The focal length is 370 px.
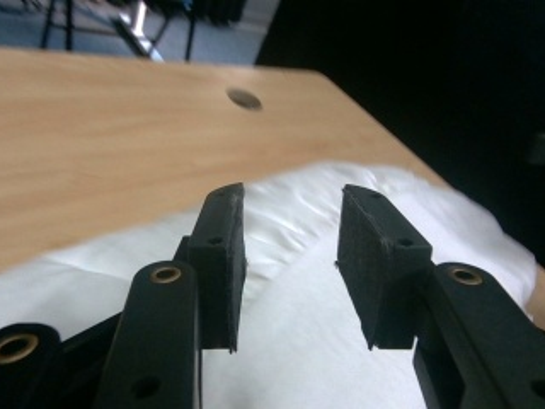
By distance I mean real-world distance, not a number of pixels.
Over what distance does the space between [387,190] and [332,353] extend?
26.2 centimetres

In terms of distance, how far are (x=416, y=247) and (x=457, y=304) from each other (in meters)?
0.01

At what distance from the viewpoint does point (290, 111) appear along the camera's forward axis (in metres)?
0.52

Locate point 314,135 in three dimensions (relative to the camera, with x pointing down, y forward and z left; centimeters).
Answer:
(-9.2, 49.8, -5.5)

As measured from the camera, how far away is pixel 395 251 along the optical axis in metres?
0.07

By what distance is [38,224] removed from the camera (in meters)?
0.24

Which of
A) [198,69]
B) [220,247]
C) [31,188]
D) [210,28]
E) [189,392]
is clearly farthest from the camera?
[210,28]

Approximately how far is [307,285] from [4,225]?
214 millimetres

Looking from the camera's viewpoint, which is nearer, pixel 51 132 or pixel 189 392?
pixel 189 392

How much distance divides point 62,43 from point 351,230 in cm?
170.8

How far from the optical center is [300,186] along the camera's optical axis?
39.2 cm

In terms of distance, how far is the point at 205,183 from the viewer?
33.5cm

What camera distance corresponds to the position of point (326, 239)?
0.35 meters

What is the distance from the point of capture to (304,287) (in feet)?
0.96

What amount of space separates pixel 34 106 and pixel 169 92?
0.15m

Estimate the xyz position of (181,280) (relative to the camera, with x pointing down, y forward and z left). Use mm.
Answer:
(14, 69, 17)

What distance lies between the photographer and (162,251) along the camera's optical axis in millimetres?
263

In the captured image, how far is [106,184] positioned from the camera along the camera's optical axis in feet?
0.93

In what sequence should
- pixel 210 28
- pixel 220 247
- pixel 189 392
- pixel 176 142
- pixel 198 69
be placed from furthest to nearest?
pixel 210 28, pixel 198 69, pixel 176 142, pixel 220 247, pixel 189 392

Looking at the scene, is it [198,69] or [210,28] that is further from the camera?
[210,28]

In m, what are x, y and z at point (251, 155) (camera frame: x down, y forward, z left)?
(-0.052, 0.398, 0.023)

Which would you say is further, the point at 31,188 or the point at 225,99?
the point at 225,99

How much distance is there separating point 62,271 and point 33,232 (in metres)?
0.04
